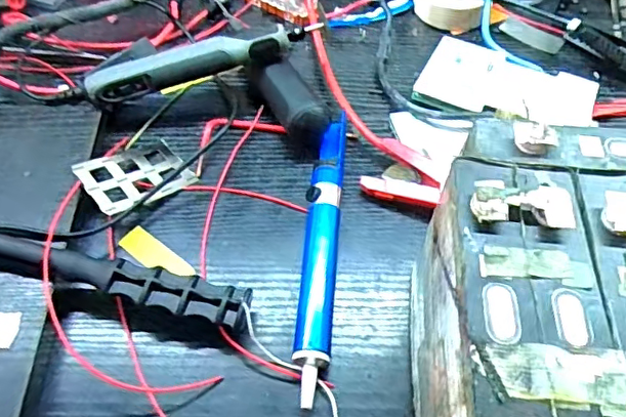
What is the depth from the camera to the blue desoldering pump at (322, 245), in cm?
33.8
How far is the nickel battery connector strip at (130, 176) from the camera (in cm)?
36.2
